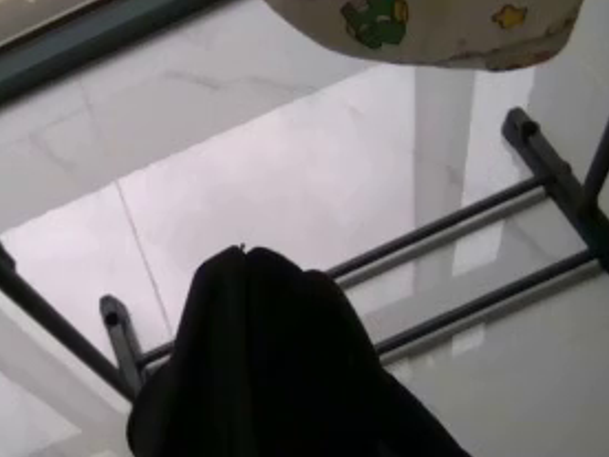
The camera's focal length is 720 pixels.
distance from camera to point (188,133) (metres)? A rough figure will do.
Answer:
1.3m
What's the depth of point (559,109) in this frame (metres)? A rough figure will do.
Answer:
1.3m
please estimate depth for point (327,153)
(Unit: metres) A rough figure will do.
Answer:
1.3m
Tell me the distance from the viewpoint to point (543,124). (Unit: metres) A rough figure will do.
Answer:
1.3m
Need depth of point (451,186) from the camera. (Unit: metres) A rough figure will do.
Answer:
1.2m
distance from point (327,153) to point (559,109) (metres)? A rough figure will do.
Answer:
0.4m
